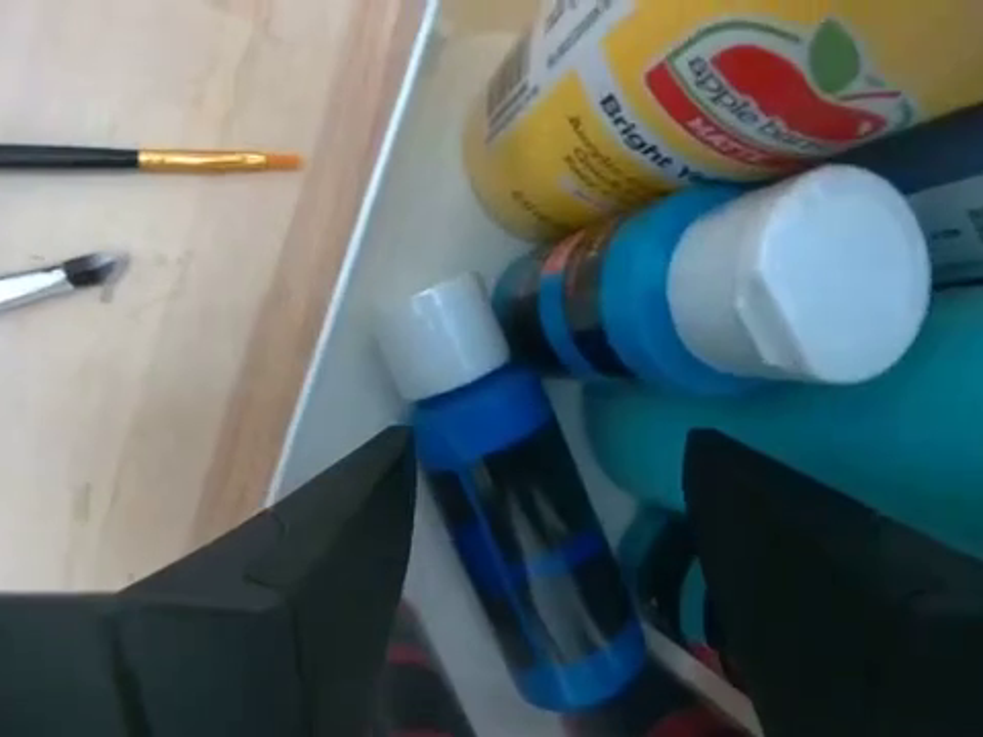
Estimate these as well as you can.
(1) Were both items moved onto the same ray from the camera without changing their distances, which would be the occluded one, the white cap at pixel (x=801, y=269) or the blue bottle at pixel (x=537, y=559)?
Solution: the blue bottle
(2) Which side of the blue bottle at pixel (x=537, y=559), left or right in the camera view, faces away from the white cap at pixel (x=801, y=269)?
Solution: left
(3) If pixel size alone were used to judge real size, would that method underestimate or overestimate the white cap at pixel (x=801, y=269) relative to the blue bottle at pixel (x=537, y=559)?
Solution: overestimate
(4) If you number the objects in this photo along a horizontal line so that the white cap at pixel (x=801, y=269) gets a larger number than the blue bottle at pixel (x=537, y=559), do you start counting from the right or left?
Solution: left
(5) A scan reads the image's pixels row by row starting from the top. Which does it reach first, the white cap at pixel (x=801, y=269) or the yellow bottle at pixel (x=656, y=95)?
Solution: the yellow bottle
